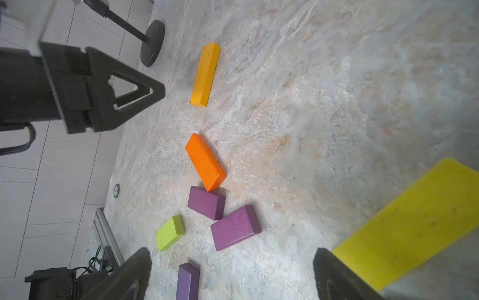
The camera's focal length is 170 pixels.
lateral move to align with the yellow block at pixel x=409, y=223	11 cm right
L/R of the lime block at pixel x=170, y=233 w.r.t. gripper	left
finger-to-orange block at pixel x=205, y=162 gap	15 cm
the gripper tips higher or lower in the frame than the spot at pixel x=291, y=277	higher
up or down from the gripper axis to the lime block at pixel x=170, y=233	down
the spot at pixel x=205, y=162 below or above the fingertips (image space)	above
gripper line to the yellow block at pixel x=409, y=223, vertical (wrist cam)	1 cm up
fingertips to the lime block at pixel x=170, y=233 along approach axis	13 cm
